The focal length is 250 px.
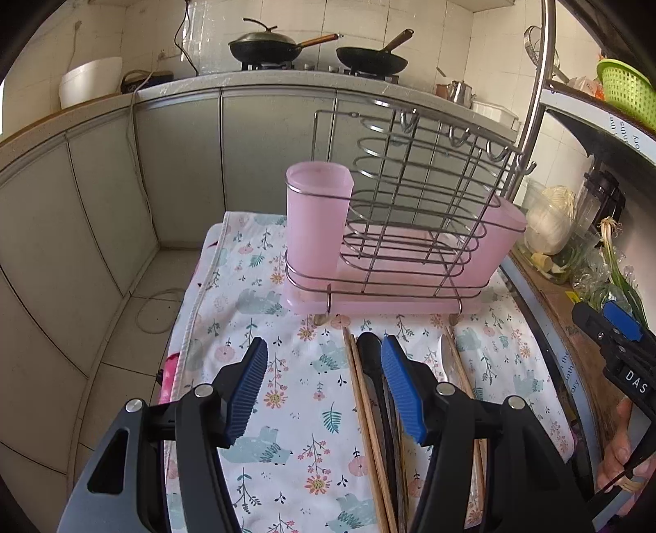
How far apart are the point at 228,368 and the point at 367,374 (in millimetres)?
193

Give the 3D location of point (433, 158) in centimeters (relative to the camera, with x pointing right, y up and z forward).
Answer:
(42.2, 47.3, 85.1)

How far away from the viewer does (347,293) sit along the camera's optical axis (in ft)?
0.945

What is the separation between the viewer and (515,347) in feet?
0.961

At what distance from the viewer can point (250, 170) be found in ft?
2.836

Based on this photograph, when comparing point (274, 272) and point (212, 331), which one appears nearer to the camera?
point (212, 331)

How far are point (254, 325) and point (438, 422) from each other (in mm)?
251

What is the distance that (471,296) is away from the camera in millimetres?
304

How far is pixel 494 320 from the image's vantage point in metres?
0.328

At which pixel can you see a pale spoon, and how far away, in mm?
(446, 357), 259 mm

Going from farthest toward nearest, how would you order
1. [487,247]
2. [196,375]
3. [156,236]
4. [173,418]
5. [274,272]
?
[156,236] > [274,272] > [487,247] > [196,375] > [173,418]

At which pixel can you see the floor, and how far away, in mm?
[135,328], 759 mm

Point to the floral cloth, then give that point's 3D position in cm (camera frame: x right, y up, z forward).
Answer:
(287, 414), at (-3.8, -13.2, 21.9)

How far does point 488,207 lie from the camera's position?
23.0cm

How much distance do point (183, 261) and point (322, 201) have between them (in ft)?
3.545

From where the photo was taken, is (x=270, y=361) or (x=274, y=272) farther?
(x=274, y=272)

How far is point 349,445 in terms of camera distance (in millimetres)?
200

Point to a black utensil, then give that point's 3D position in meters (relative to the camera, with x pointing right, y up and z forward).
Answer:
(371,353), at (0.049, -0.081, 0.264)

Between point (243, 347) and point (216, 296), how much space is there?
0.256 ft

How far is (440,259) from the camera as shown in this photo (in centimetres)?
36.0

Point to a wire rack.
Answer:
(414, 213)

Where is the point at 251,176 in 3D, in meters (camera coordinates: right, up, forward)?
(-0.284, 0.390, 0.879)
